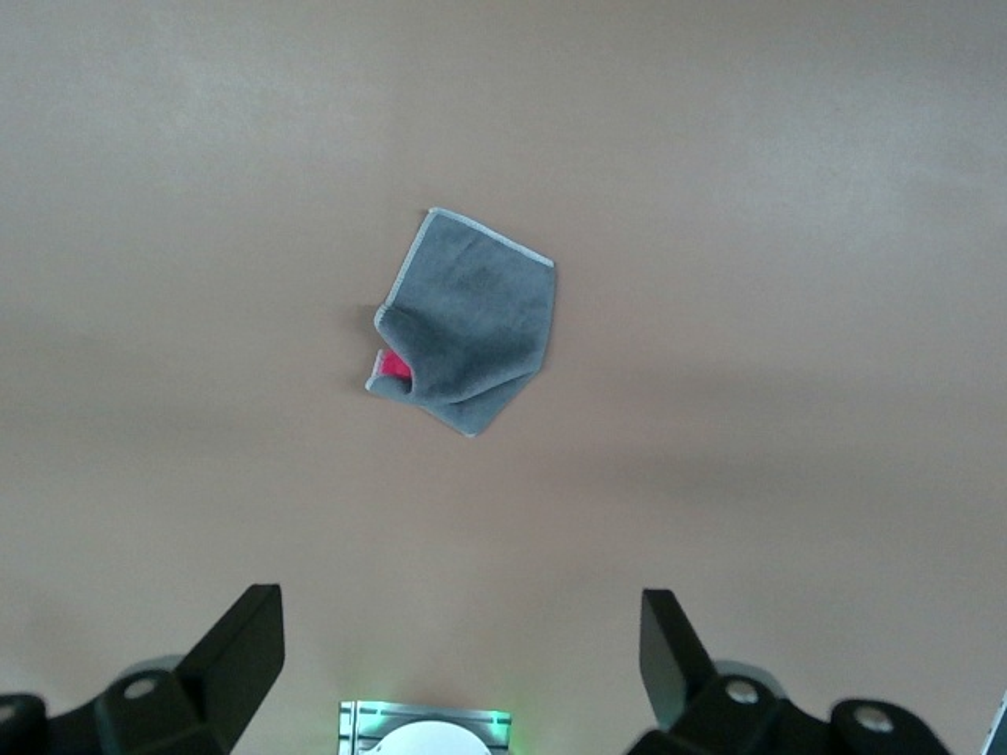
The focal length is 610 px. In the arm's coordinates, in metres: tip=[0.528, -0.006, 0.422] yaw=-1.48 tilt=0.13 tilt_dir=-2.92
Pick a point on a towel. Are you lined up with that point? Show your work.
Towel: at (463, 321)
Going straight down, the gripper lands at: (483, 334)
Error right in the picture ≈ -0.019 m
Error up in the picture ≈ 0.012 m
Picture right, in the arm's axes = (cos(yaw), sin(yaw)) = (cos(-1.48), sin(-1.48)) = (0.091, -0.996)
Picture up, in the arm's axes = (-sin(yaw), cos(yaw)) = (0.996, 0.091)
Move = error right * picture right + error up * picture up = -0.019 * (0.091, -0.996) + 0.012 * (0.996, 0.091) = (0.010, 0.020) m
New position = tip + move = (0.528, -0.006) + (0.010, 0.020) = (0.538, 0.014) m
Distance to move = sqrt(0.010^2 + 0.020^2) = 0.022 m
Lined up (within 0.02 m)? 0.022 >= 0.02, so no
